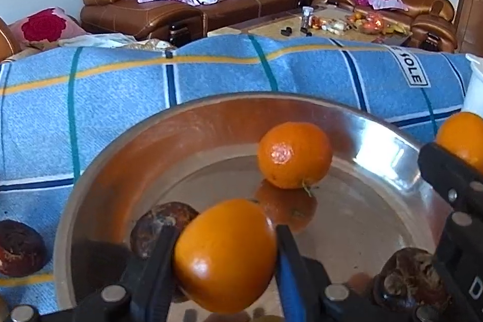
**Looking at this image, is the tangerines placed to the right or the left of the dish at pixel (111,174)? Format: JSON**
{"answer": "right"}

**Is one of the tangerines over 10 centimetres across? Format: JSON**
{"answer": false}

